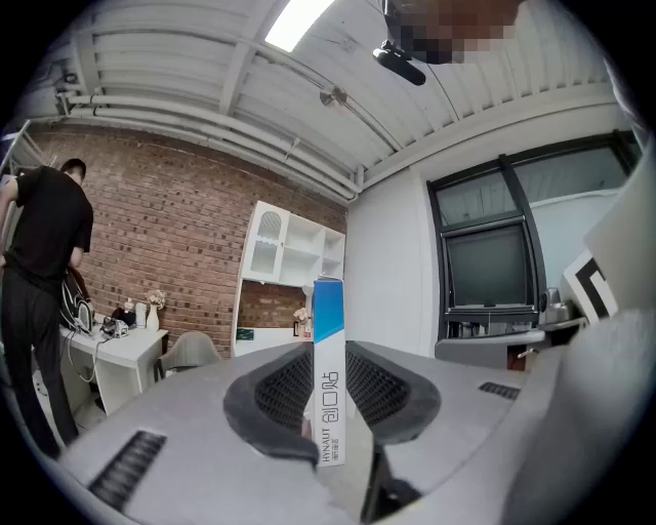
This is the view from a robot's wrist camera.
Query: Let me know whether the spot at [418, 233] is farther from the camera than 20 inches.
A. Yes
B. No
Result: A
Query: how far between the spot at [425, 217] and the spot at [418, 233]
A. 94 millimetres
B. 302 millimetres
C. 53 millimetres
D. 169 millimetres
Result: D
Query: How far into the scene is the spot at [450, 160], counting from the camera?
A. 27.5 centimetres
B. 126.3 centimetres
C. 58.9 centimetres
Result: B
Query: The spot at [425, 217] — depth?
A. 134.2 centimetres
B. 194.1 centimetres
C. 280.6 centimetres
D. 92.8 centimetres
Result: A
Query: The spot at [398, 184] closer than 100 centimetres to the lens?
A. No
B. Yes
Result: A
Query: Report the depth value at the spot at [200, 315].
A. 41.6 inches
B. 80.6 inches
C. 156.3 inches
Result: A
